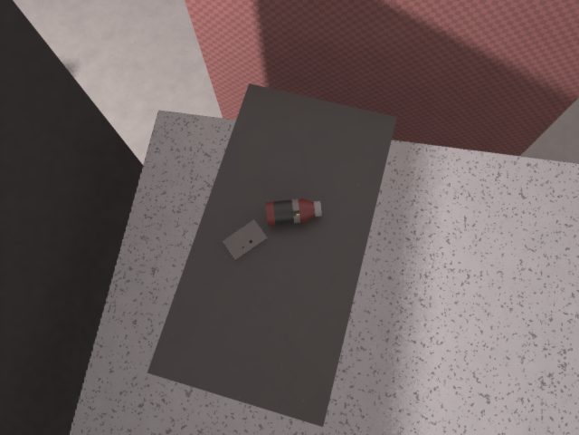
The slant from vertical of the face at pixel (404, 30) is 0°.
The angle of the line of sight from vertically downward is 18°.
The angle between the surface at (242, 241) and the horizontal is 1°.
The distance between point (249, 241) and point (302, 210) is 13 centimeters.
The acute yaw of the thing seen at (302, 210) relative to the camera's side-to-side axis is 6°.
